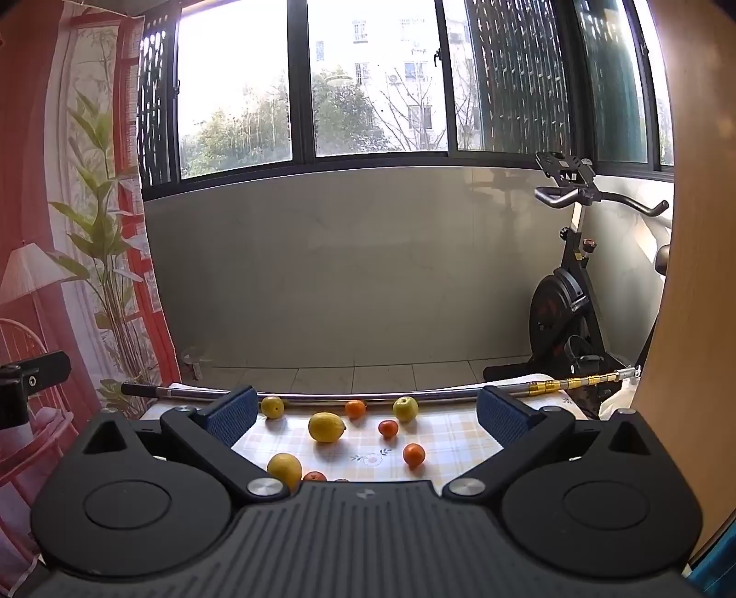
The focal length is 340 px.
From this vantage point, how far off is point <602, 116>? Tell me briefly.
About 4.3 ft.
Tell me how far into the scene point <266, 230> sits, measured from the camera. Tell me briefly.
Somewhere near 5.1 ft.
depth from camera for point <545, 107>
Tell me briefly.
About 4.8 ft.
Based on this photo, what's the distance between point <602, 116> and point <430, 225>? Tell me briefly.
About 3.9 ft, straight-line.
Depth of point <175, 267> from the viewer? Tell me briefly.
5.3 ft.
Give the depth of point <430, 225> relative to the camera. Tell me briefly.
Roughly 5.0 ft.
